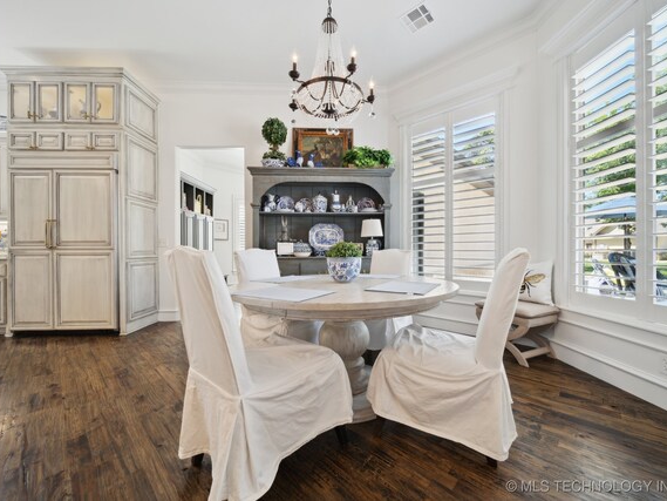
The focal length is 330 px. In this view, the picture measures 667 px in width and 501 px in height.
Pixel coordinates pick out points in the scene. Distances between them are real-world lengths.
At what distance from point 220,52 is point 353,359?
3.47m

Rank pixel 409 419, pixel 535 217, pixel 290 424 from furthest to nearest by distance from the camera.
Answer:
pixel 535 217 → pixel 409 419 → pixel 290 424

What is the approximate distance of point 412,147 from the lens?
4025 millimetres

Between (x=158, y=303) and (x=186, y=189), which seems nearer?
(x=158, y=303)

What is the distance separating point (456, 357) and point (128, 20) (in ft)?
12.9

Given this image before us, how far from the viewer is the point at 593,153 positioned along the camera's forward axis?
2428 mm

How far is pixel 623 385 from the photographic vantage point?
6.93 feet

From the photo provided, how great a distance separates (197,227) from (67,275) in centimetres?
219

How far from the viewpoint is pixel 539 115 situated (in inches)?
116

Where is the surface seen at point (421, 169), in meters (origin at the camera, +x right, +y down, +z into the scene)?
(1.07, -0.98, 3.92)

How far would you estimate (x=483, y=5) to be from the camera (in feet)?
9.09

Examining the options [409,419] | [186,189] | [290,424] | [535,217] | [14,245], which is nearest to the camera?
[290,424]

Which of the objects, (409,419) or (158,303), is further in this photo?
(158,303)

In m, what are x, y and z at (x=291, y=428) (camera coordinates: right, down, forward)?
(-0.16, 0.69, 1.27)

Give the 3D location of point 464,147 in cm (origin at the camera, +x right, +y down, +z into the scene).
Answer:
(144, -112, 352)

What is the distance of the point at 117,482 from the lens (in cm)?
138

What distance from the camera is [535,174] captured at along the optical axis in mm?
2998

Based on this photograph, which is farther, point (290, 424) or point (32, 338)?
point (32, 338)

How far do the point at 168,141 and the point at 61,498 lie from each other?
3927mm

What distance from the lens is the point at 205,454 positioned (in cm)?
158

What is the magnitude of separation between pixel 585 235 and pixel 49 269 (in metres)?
5.16

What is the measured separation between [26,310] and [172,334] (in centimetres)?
155

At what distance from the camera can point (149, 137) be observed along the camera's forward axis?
13.4 feet
